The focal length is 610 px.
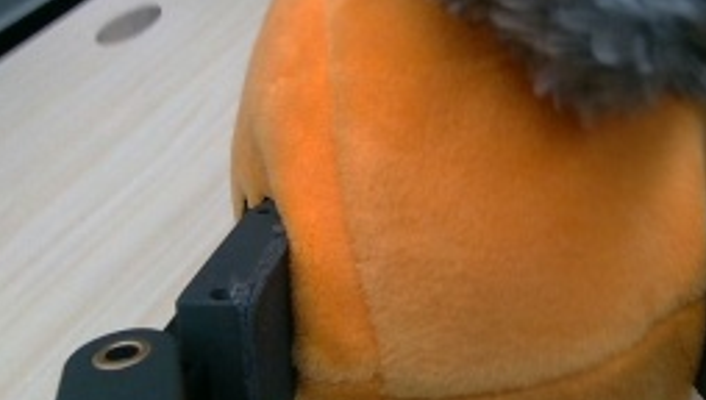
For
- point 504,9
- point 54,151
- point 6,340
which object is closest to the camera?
point 504,9

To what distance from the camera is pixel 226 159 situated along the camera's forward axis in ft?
0.976

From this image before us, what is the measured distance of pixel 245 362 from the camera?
0.072 meters

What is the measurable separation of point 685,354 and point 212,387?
0.064 meters

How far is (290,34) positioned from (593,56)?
0.042 metres

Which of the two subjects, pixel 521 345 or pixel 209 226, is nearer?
pixel 521 345

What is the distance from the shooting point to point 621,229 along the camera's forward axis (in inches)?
3.07

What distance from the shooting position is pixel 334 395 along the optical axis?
0.081 metres

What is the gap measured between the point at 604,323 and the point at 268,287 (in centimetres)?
4.3

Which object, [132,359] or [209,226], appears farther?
[209,226]

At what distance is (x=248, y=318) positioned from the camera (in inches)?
2.80

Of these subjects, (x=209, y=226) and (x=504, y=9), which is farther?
(x=209, y=226)

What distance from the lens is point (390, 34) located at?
0.258ft

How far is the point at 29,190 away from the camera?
336 mm

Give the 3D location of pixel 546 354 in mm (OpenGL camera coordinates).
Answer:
(24, -19, -73)

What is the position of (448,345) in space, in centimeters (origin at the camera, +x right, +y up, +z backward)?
(1.2, -1.8, -7.5)

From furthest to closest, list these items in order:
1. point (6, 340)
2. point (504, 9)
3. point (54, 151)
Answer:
1. point (54, 151)
2. point (6, 340)
3. point (504, 9)

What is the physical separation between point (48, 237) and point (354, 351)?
26.2 cm

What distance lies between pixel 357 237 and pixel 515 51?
1.21 inches

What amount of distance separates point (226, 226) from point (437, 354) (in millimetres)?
200

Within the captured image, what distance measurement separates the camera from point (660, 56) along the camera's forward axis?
0.212ft

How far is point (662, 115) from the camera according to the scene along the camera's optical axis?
7.4 cm

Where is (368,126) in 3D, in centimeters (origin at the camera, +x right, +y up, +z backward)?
(0.2, 1.0, -7.9)
